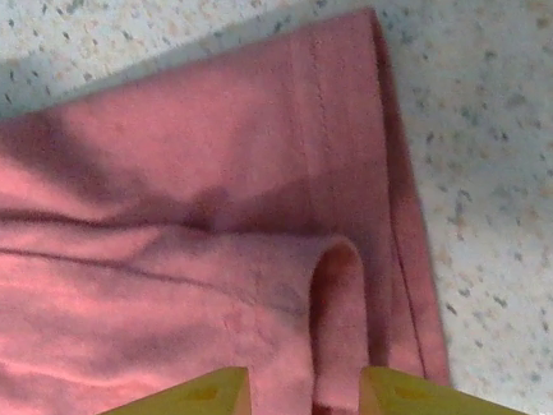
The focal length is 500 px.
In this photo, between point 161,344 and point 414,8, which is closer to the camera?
point 414,8

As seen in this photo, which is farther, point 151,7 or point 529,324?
point 151,7

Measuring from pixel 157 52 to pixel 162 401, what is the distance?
0.101m

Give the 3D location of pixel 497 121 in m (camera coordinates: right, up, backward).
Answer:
(0.052, 0.020, -0.115)

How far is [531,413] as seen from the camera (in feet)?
0.405

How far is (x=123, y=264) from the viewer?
148 mm

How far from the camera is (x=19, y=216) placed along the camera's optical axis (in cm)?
16.2

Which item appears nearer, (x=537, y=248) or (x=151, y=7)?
(x=537, y=248)

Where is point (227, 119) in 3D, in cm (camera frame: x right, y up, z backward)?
(-1.3, 2.4, -13.5)

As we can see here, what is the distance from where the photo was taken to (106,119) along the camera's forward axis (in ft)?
0.487

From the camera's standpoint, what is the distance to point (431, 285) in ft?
0.412

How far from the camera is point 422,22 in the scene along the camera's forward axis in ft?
0.386

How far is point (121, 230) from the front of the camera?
0.488ft

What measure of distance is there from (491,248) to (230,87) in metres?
0.078

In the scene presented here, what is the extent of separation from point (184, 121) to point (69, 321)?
7.3 cm

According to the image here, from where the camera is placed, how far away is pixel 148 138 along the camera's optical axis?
0.145m

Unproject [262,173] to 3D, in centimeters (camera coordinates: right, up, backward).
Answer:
(-0.4, 0.9, -13.5)

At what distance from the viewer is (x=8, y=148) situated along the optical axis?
15.4 centimetres

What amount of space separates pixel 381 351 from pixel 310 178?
0.159 feet

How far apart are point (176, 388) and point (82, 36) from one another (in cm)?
11.4
